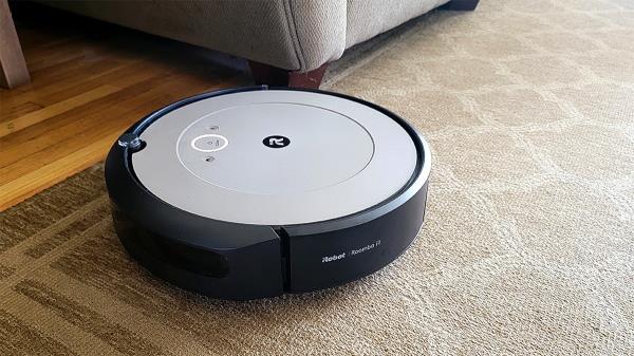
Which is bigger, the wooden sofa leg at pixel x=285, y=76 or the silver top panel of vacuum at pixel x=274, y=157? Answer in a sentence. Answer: Comparing the silver top panel of vacuum at pixel x=274, y=157 and the wooden sofa leg at pixel x=285, y=76, the one that measures more along its longest axis is the silver top panel of vacuum.
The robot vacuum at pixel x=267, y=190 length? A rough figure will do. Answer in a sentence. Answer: The longest measurement of the robot vacuum at pixel x=267, y=190 is around 0.32 metres.
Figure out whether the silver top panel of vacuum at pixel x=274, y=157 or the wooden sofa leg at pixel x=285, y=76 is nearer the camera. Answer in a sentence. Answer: When the wooden sofa leg at pixel x=285, y=76 and the silver top panel of vacuum at pixel x=274, y=157 are compared by distance to the camera, the closer is the silver top panel of vacuum.
